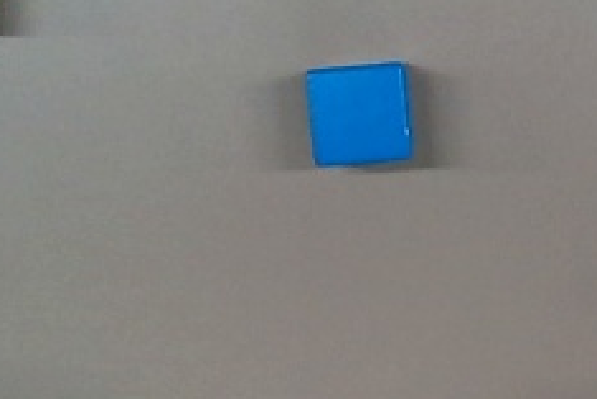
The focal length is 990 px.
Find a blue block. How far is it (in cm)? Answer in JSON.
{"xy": [362, 115], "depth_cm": 50.4}
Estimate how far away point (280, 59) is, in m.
0.55
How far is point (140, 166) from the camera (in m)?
0.56
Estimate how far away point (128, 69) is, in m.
0.55
